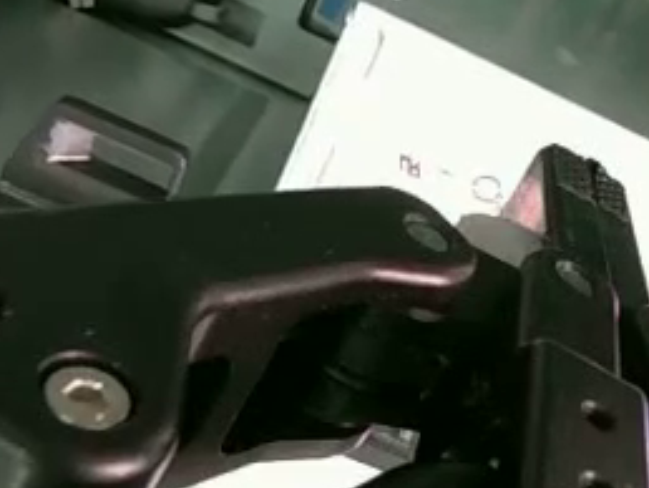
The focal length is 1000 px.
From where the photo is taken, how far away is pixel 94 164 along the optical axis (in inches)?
9.28

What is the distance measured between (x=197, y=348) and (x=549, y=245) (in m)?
0.060

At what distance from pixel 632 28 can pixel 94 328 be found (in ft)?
0.701

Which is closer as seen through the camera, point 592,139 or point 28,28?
point 592,139

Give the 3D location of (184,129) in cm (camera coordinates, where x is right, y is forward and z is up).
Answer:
(-4.3, 33.2, 3.6)

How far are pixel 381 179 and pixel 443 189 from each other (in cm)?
1.4

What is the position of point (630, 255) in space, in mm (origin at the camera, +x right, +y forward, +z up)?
(43, 136, -2)

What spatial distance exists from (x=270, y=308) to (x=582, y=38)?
16.3 centimetres

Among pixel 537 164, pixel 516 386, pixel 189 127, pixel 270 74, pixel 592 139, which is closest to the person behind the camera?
pixel 516 386

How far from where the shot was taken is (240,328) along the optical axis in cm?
9.5

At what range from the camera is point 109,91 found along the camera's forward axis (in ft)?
1.098

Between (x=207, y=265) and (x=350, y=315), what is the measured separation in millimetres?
19

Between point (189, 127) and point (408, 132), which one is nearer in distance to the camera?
point (408, 132)

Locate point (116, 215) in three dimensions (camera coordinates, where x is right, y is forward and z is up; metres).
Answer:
(-0.019, 0.097, 0.003)

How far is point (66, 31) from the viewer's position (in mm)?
354

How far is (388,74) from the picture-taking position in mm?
205

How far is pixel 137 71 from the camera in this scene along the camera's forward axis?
0.349 m

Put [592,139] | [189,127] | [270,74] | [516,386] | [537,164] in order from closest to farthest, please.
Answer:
1. [516,386]
2. [537,164]
3. [592,139]
4. [189,127]
5. [270,74]

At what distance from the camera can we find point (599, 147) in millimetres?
203

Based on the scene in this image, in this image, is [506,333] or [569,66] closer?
[506,333]

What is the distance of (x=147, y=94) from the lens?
0.341m

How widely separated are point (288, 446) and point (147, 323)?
0.029 metres

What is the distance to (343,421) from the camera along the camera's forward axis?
0.354 feet
